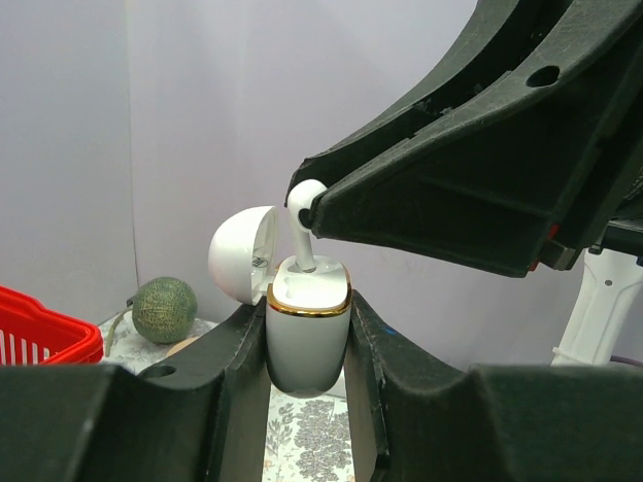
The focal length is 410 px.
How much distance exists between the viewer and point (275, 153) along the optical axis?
2.476 feet

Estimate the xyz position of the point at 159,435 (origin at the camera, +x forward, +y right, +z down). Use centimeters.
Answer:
(4.3, -1.8, 2.1)

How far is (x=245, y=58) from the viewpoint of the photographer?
0.716m

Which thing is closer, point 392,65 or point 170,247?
point 392,65

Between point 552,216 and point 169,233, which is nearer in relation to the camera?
point 552,216

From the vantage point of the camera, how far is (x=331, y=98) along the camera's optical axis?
70.1 cm

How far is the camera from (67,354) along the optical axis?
0.314m

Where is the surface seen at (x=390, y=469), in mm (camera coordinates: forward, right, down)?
(66, 11, 38)

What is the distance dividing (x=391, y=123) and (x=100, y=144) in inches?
29.93

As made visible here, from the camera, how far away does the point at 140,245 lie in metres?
0.894

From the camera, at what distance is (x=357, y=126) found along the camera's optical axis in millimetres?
704

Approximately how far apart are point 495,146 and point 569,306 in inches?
27.87

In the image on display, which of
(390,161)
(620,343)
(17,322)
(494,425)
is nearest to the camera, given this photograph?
(494,425)

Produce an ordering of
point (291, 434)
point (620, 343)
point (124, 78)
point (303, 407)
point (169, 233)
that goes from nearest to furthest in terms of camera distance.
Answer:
1. point (291, 434)
2. point (303, 407)
3. point (620, 343)
4. point (124, 78)
5. point (169, 233)

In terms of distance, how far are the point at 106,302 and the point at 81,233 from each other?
0.567 ft

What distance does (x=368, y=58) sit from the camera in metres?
0.667

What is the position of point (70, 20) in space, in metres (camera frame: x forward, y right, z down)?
(0.638, -0.403, -0.355)

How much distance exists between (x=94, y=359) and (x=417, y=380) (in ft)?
1.147

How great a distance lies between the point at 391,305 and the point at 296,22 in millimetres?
534

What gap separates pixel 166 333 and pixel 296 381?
671 millimetres

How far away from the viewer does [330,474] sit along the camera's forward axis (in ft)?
1.697

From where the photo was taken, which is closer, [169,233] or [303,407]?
[303,407]

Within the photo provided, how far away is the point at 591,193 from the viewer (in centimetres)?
14.1
